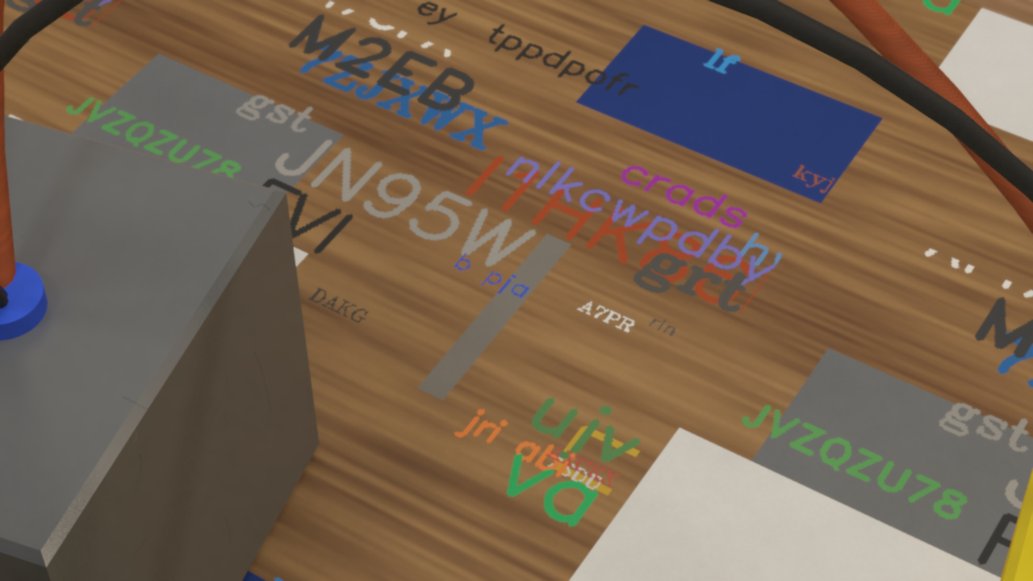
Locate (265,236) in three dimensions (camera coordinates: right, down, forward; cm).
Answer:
(-5.7, -1.2, 46.8)

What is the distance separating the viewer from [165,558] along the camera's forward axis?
0.462 meters

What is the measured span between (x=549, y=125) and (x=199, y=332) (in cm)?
20.3

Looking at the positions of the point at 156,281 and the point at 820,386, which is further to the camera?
the point at 820,386

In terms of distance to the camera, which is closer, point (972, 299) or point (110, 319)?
point (110, 319)

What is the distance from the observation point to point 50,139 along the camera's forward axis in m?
0.482

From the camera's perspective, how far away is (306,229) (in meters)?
0.596

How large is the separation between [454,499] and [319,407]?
0.155 feet

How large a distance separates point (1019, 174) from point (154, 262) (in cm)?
22.1

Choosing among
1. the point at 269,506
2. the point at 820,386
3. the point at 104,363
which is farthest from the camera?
the point at 820,386

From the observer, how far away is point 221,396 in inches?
18.43

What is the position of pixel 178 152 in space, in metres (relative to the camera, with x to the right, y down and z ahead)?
(-0.101, -0.041, 0.618)

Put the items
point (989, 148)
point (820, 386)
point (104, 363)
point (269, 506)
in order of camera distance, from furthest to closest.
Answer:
point (820, 386), point (269, 506), point (104, 363), point (989, 148)

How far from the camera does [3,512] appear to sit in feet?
1.349

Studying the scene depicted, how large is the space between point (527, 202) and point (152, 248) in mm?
167

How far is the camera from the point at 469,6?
0.661 meters

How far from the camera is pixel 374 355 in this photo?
56.4 cm

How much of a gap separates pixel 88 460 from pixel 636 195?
22.9 cm

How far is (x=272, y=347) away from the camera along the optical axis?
1.609ft

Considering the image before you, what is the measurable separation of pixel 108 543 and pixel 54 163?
0.317ft

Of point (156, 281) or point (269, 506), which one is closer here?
point (156, 281)

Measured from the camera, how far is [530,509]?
0.529 meters

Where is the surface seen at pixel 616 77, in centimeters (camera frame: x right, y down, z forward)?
(3.1, -6.6, 63.8)
